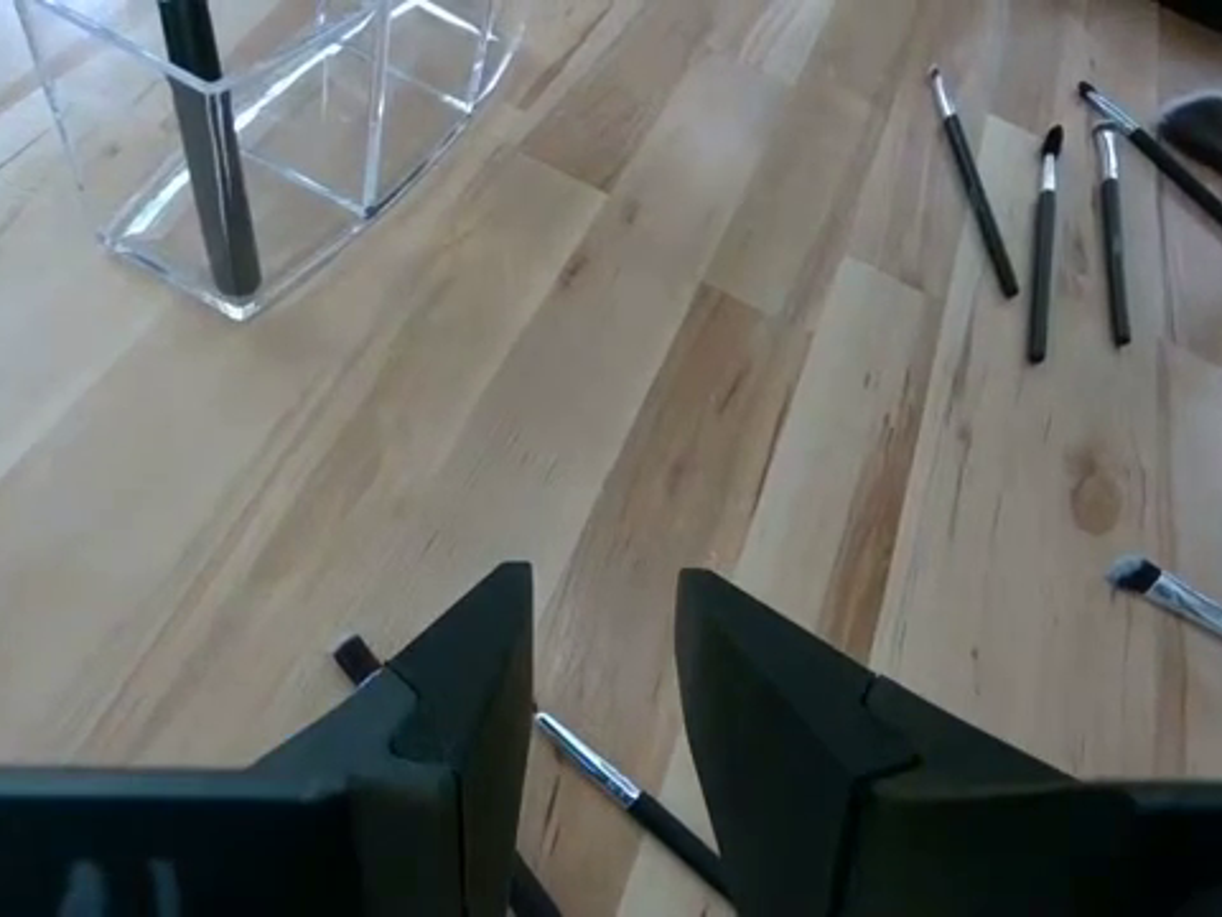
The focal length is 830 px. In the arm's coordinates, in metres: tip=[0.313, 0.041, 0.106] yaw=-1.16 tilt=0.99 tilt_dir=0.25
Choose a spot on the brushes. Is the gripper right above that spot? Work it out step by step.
Brushes: pixel (1042, 207)
Spot straight below the gripper: (490, 796)
Error right in the picture ~ 0.229 m
Error up in the picture ~ 0.250 m
Picture right, in the arm's axes = (cos(yaw), sin(yaw)) = (cos(-1.16), sin(-1.16)) = (0.399, -0.917)
Picture up, in the arm's axes = (-sin(yaw), cos(yaw)) = (0.917, 0.399)
Move = error right * picture right + error up * picture up = 0.229 * (0.399, -0.917) + 0.250 * (0.917, 0.399) = (0.321, -0.110) m
Target = tip + move = (0.313, 0.041) + (0.321, -0.110) = (0.634, -0.069) m
Length of the move = sqrt(0.321**2 + (-0.110)**2) = 0.339 m
Lined up (within 0.02 m)? 0.339 >= 0.02, so no
